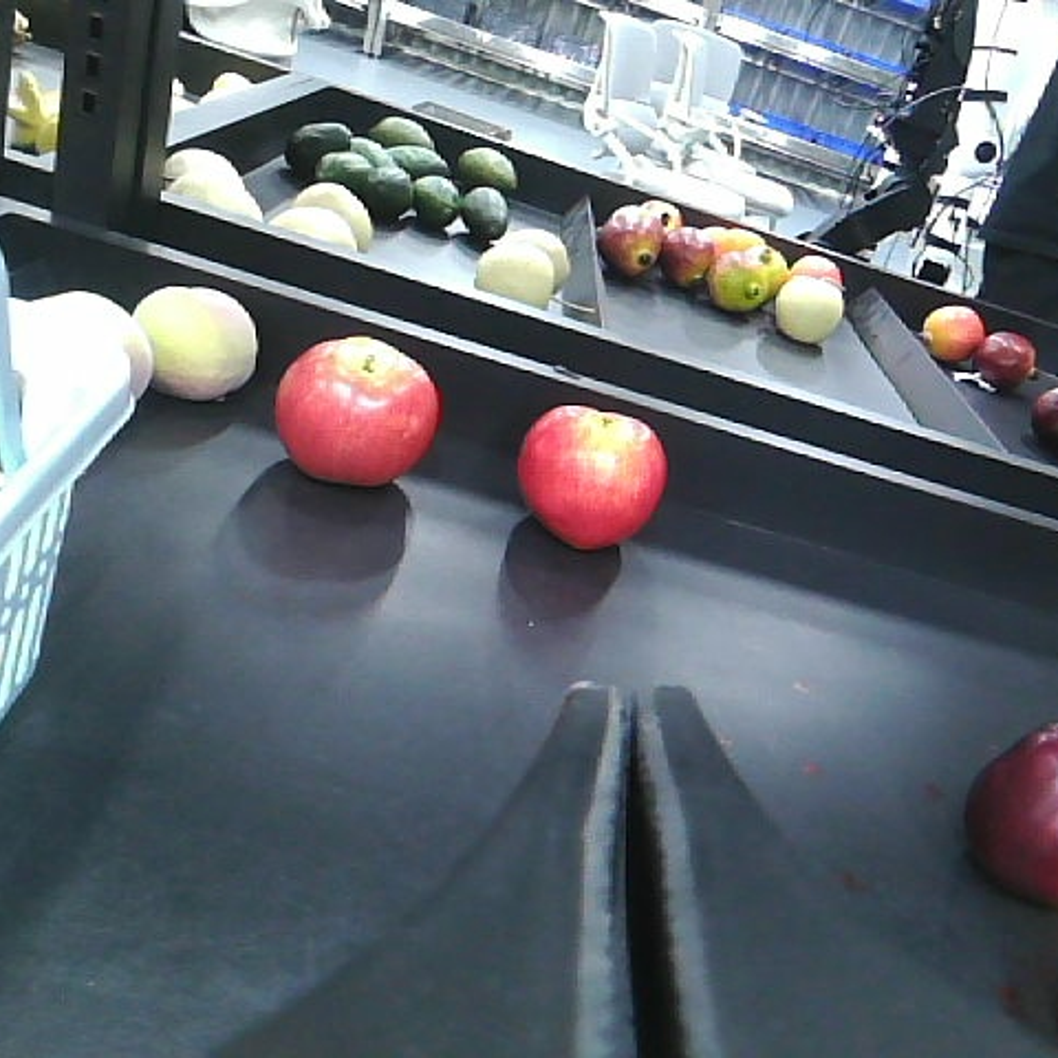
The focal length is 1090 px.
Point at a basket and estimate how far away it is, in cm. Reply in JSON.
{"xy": [18, 463], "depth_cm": 34.1}
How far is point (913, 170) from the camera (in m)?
2.430
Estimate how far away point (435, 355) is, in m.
0.789
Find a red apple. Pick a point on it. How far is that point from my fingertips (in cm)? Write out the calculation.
Where the fingertips would meet: pixel (629, 765), depth ≈ 12.0 cm
Red apple: pixel (355, 402), depth ≈ 66.0 cm
Forward = object depth - fingertip depth = 66.0 - 12.0 = 54.0 cm
Right of the fingertips ≈ -16.5 cm
Down from the fingertips ≈ -8.5 cm
Straight-line distance = √(forward² + right² + down²) = √(54.0² + (-16.5)² + (-8.5)²) = 57.1 cm
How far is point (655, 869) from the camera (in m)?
0.089
